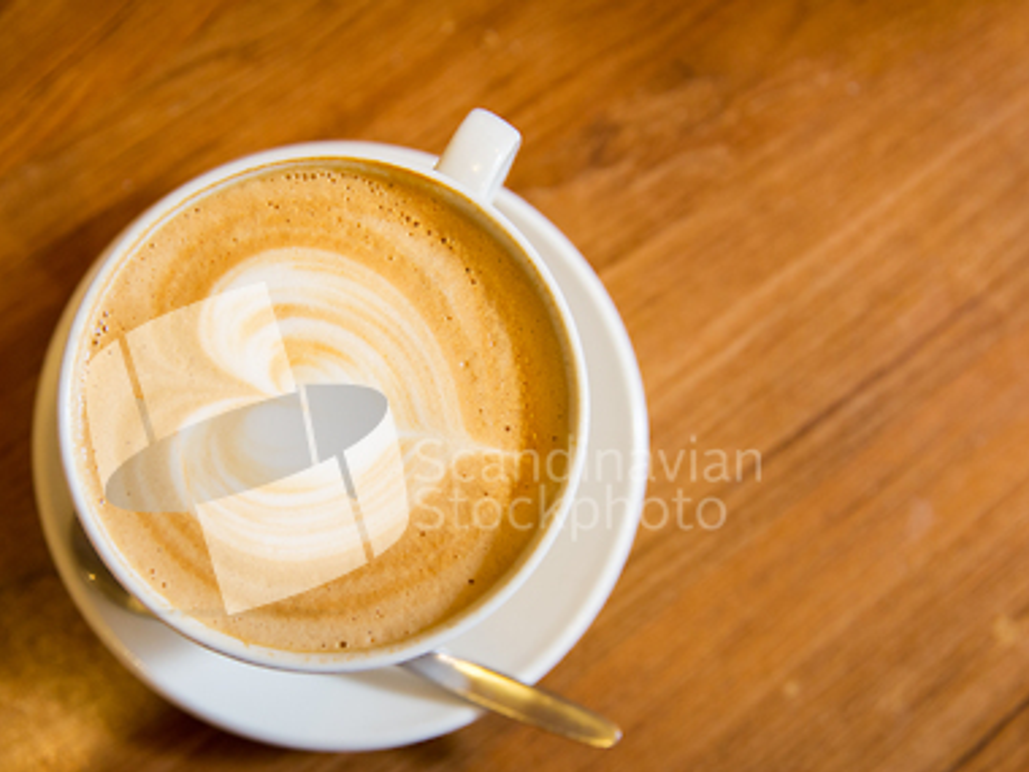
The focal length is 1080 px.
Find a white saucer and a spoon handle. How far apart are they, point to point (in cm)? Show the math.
White saucer: pixel (488, 643), depth ≈ 27.3 cm
Spoon handle: pixel (515, 700), depth ≈ 26.5 cm
Offset in the image plane ≈ 1.4 cm
Depth offset = 27.3 - 26.5 = 0.8 cm
Total distance = √(offset in the image plane² + depth offset²) = √(1.4² + 0.8²) = 1.6 cm
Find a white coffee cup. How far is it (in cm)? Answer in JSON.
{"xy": [475, 185], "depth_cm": 24.3}
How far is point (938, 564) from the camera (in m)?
0.31
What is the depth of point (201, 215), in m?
0.24
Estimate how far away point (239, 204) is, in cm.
24.5
